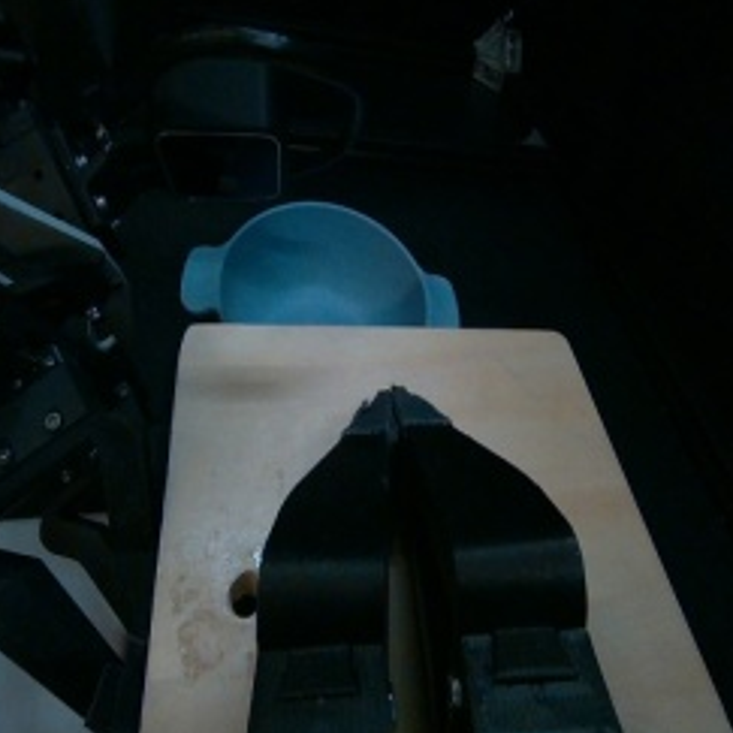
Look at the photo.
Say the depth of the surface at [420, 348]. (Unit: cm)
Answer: 19.4
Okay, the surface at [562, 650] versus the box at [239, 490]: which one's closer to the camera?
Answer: surface at [562, 650]
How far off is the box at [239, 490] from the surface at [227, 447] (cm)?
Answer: 1.3
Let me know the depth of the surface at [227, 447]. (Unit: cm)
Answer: 15.4
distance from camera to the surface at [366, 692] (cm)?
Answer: 6.8
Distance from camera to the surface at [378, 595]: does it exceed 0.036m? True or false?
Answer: true
